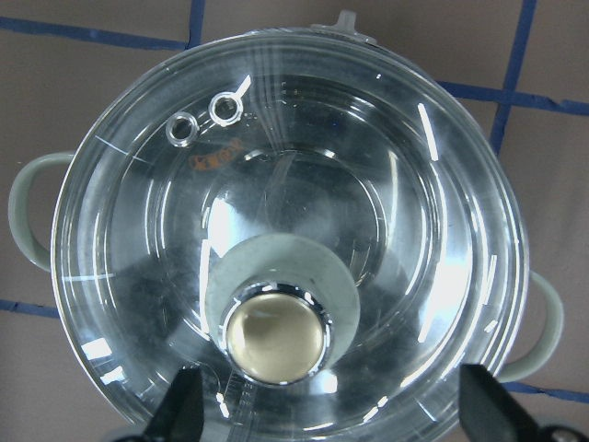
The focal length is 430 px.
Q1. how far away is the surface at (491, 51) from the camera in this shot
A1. 31.9 cm, roughly.

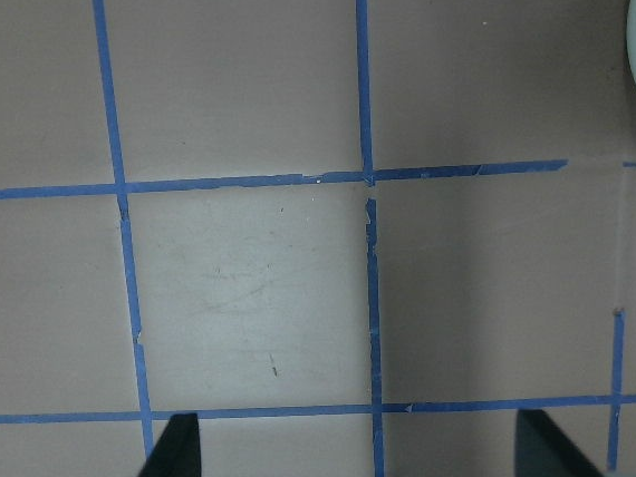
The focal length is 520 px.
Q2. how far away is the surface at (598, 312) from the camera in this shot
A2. 51.1 cm, roughly.

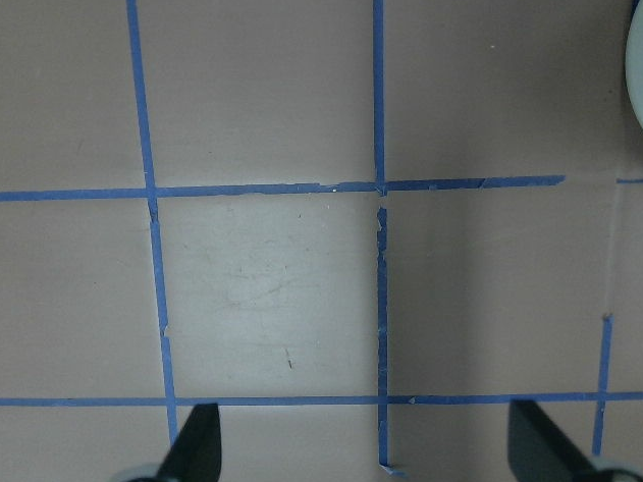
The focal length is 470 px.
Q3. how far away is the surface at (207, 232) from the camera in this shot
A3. 50.2 cm, roughly.

